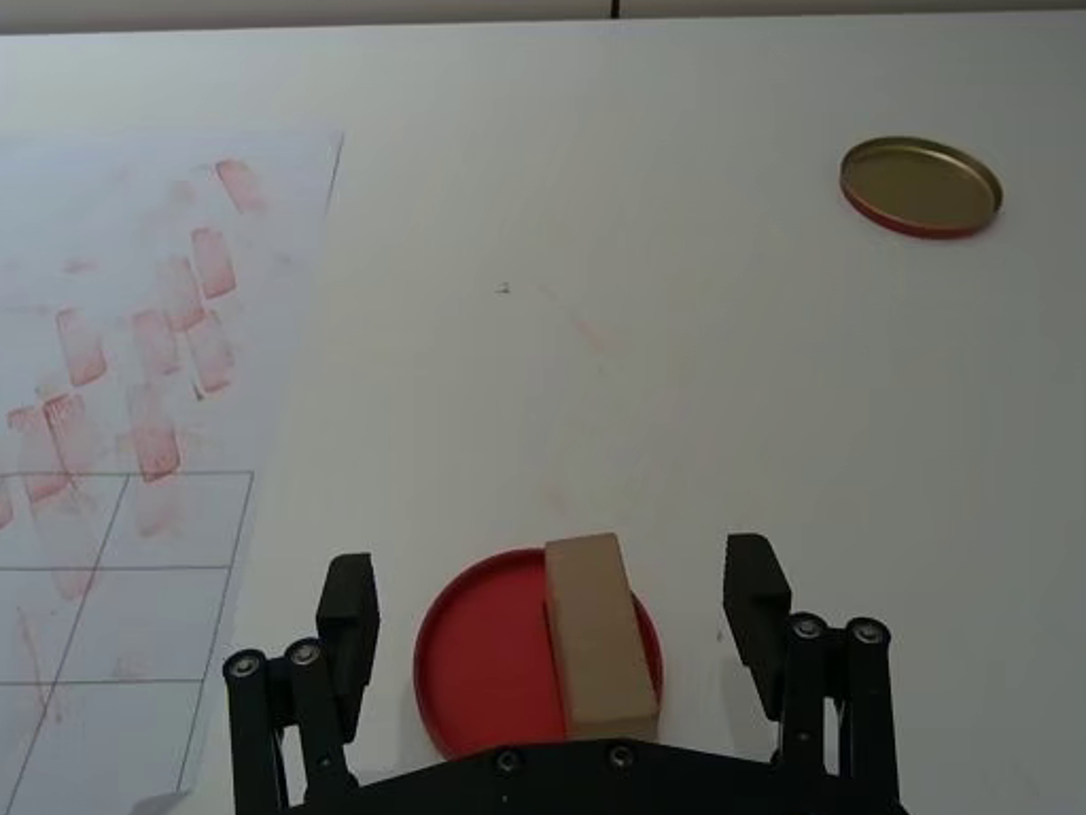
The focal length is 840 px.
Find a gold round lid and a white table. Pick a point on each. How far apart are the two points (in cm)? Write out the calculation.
Gold round lid: at (917, 187), depth ≈ 34.9 cm
White table: at (552, 164), depth ≈ 36.0 cm
Gap in the image plane ≈ 15.3 cm
Depth gap = 36.0 − 34.9 = 1.1 cm
Total distance = √(gap in the image plane² + depth gap²) = √(15.3² + 1.1²) = 15.3 cm
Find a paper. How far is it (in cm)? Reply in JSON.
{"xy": [45, 421], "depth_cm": 27.8}
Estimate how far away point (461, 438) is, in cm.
27.7
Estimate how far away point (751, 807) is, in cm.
10.3
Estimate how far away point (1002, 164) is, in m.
0.363
